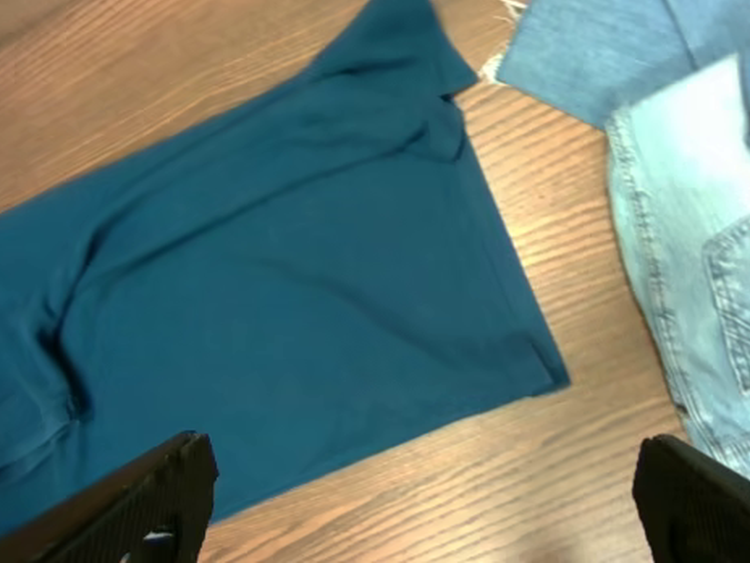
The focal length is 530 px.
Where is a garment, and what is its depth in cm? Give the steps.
Location: (257, 290)
Edges: (131, 158), (262, 499)
Size in the image = sqrt((262 - 131)**2 + (499 - 158)**2) = 365 px
Actual size ~ 33.6 cm
Depth = focal length * actual size / size in the image = 530 * 33.6 / 365 = 48.8 cm
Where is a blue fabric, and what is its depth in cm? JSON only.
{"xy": [613, 38], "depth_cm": 41.7}
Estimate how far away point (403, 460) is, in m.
0.44
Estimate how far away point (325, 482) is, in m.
0.45
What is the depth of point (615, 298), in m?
0.41
